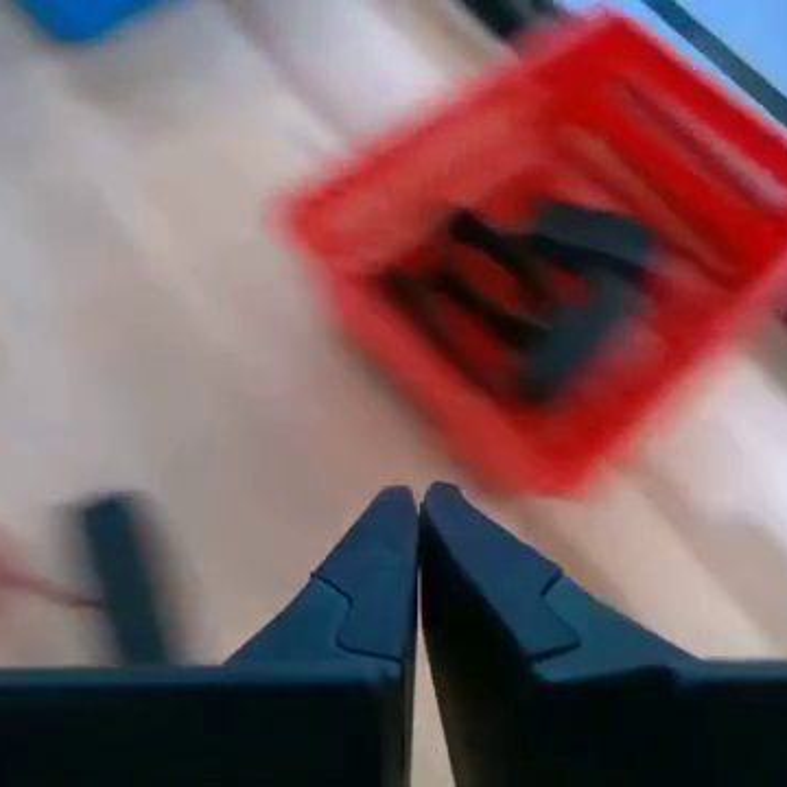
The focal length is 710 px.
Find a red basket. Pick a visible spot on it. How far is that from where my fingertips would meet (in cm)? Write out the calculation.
Where the fingertips would meet: pixel (425, 515), depth ≈ 10.9 cm
Red basket: pixel (597, 127), depth ≈ 27.3 cm
Ahead = object depth - fingertip depth = 27.3 - 10.9 = 16.4 cm
Right of the fingertips ≈ 8.3 cm
Down from the fingertips ≈ -12.1 cm
Straight-line distance = √(ahead² + right² + down²) = √(16.4² + 8.3² + (-12.1)²) = 22.0 cm
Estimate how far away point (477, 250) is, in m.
0.250
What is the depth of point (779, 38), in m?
1.237
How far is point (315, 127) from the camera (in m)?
0.285
